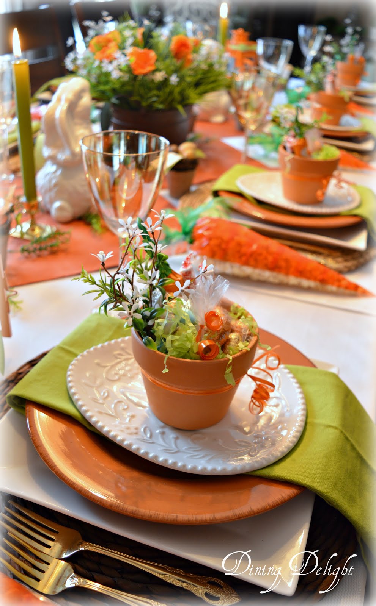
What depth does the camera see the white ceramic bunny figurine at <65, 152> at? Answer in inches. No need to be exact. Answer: Approximately 47 in.
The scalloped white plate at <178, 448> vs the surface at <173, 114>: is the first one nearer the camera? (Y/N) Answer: Y.
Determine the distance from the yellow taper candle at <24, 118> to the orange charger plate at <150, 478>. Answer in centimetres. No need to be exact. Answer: Approximately 59 cm.
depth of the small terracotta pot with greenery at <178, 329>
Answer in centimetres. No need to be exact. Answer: Approximately 74 cm.
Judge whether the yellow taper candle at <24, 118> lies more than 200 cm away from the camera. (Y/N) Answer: N.
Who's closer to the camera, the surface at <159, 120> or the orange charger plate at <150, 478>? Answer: The orange charger plate at <150, 478>.
